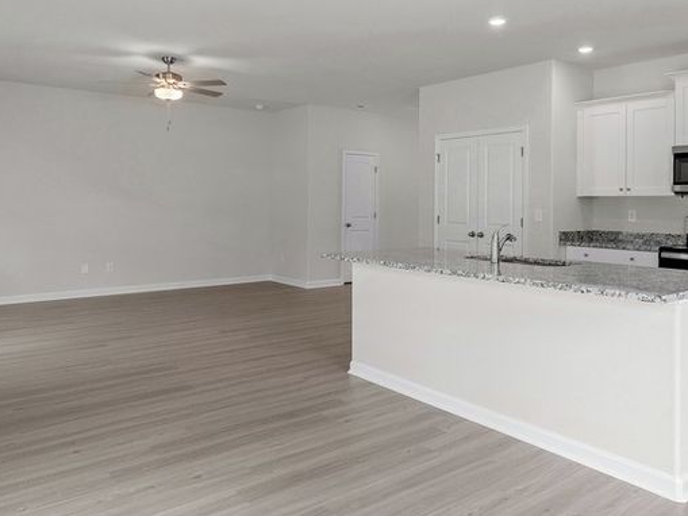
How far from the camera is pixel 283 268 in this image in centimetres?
932

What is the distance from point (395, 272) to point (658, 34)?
2.85 m

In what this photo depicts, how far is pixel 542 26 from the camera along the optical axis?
14.7ft

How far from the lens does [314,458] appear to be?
3.23 metres

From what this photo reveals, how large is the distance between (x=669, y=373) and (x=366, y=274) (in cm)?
222

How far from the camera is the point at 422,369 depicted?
4.06 metres

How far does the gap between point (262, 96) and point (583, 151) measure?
4.09 metres

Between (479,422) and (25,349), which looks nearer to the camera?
(479,422)

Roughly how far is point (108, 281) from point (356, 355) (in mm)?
4750

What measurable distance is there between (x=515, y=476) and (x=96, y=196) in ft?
21.8

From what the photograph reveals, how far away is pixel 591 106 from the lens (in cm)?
568

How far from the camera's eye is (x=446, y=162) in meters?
6.67

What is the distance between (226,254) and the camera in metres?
9.15

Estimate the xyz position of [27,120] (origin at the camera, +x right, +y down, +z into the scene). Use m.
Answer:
(-3.72, -1.64, 7.45)

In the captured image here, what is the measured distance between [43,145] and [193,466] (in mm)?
5771

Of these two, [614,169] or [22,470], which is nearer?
[22,470]

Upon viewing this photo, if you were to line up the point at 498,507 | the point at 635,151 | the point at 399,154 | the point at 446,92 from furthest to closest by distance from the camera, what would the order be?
the point at 399,154 > the point at 446,92 > the point at 635,151 > the point at 498,507

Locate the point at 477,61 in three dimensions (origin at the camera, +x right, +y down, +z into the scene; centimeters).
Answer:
(125, -184, 562)

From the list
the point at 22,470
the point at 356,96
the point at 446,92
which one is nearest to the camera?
the point at 22,470

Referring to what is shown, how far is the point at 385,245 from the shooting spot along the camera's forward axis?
32.9 feet

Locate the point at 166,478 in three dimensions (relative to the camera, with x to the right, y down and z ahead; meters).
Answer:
(-0.81, 1.01, 3.05)

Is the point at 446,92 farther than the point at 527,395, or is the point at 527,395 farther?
the point at 446,92

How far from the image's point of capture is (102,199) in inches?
317
